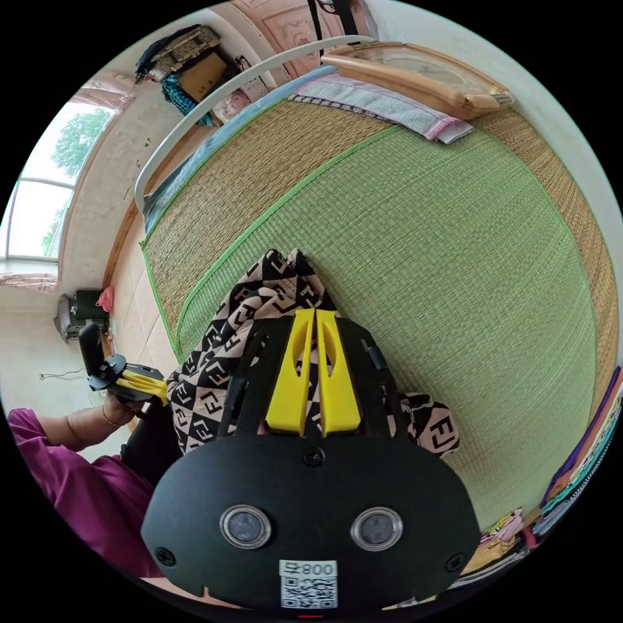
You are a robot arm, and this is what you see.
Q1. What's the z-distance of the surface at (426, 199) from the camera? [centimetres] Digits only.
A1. 19.7

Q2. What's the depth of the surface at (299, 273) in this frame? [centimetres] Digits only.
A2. 21.5

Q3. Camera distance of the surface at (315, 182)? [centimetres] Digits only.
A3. 24.1

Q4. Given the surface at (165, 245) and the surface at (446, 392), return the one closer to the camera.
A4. surface at (446, 392)

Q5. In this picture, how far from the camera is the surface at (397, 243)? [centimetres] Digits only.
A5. 21.4

